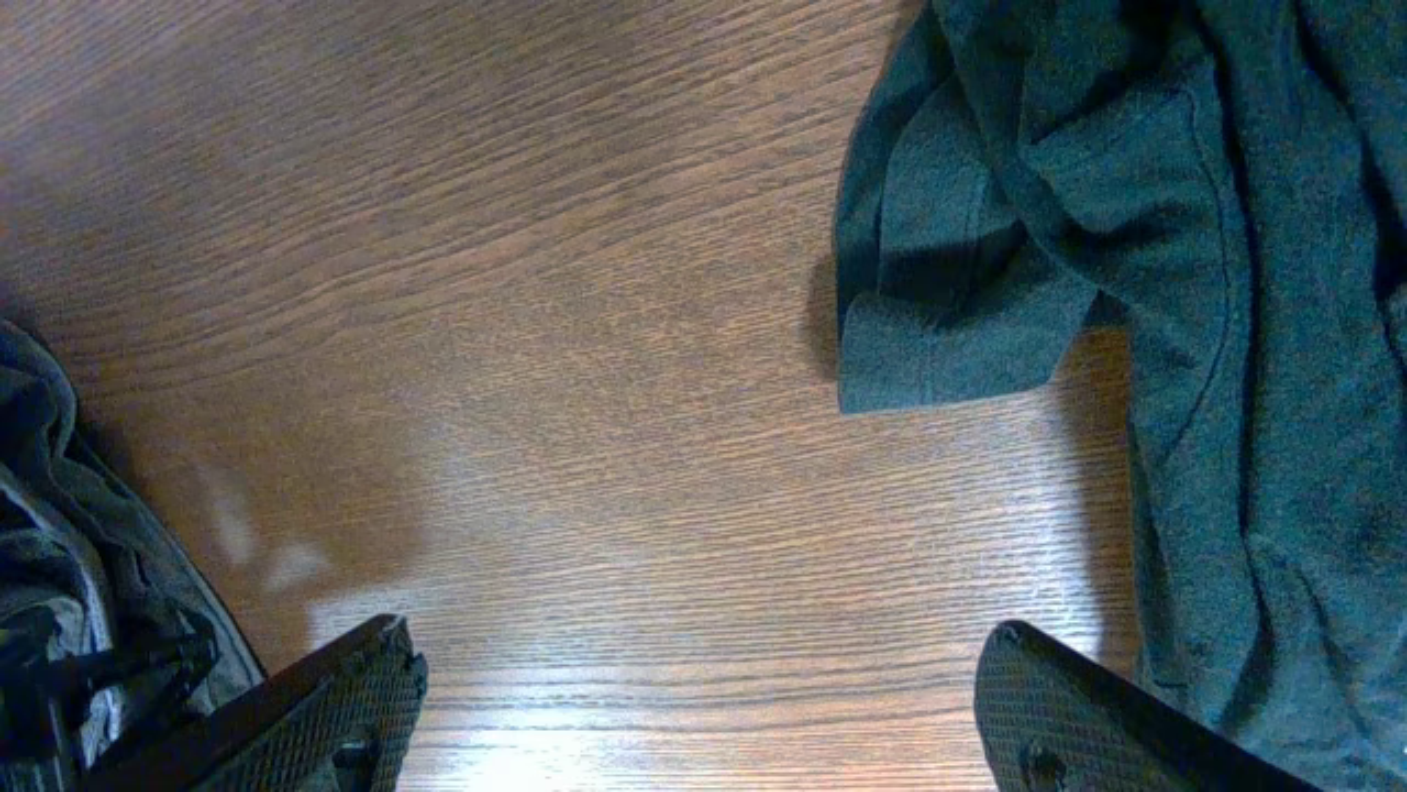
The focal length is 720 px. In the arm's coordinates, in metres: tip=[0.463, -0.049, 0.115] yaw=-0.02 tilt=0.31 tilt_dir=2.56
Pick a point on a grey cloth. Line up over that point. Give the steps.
Grey cloth: pixel (95, 564)
Going straight down, the gripper lands at: (808, 407)
Error right in the image ≈ -0.278 m
Error up in the image ≈ -0.083 m
Image right, in the arm's axes = (cos(yaw), sin(yaw)) = (cos(-0.02), sin(-0.02)) = (1.000, -0.020)
Image up, in the arm's axes = (-sin(yaw), cos(yaw)) = (0.020, 1.000)
Move = error right × image right + error up × image up = -0.278 × (1.000, -0.020) + (-0.083) × (0.020, 1.000) = (-0.280, -0.077) m
Goal = tip + move = (0.463, -0.049) + (-0.280, -0.077) = (0.183, -0.126) m
Distance to move = √((-0.280)² + (-0.077)²) = 0.290 m
Already lined up (within 0.02 m)? 0.290 ≥ 0.02, so no
